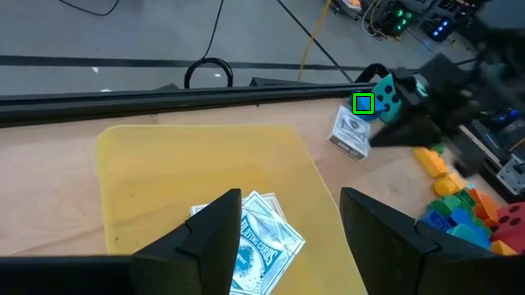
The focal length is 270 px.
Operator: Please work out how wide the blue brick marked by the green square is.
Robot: Approx. 2.6 inches
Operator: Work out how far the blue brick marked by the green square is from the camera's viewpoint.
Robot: Approx. 19.3 inches
